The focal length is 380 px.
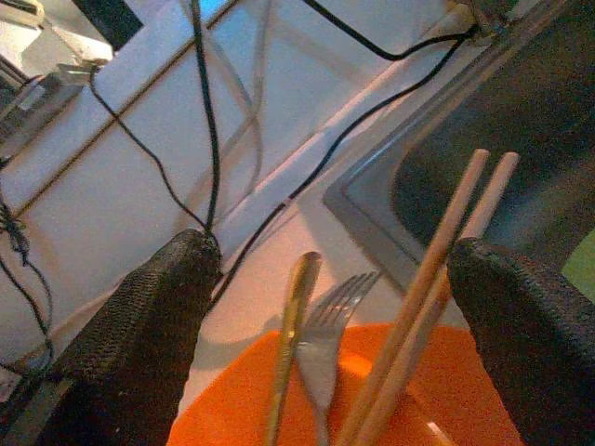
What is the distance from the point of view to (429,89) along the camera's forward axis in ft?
1.393

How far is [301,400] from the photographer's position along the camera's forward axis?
0.536ft

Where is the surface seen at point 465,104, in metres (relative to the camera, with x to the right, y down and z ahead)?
(0.169, -0.120, 0.378)

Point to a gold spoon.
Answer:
[290,315]

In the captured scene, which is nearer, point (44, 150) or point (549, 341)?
point (549, 341)

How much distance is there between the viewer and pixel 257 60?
0.396 m

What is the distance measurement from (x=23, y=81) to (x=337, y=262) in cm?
33.6

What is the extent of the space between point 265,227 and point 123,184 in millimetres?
165

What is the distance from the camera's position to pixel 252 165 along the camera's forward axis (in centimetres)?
45.2

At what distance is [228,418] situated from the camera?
18.1 cm

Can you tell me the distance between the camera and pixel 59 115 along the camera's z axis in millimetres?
375

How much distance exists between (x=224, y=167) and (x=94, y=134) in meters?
0.139

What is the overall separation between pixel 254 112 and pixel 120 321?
1.250 ft

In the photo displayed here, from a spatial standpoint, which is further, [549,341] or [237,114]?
[237,114]

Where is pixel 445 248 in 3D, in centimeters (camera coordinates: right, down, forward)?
(4.5, 0.8, 11.5)

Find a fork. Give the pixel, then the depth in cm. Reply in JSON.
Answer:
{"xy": [326, 321], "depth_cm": 17.6}

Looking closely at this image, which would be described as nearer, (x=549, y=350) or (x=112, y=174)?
(x=549, y=350)

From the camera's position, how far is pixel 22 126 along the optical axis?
1.151 feet

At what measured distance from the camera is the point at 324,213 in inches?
15.42
